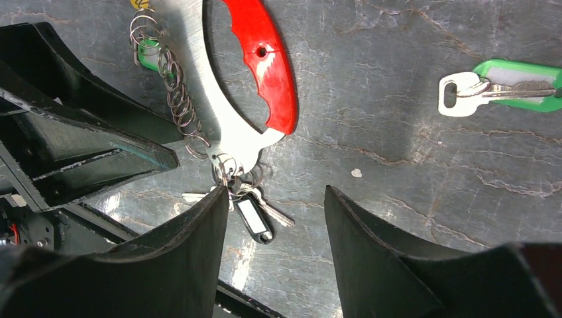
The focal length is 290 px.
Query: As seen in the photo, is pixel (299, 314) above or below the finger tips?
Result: Pixel (299, 314) appears below the finger tips in the photo.
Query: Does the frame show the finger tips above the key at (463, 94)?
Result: No.
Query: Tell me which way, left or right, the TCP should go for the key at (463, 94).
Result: Hmm, right.
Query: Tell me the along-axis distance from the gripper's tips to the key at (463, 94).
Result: Around 0.049 m to go.
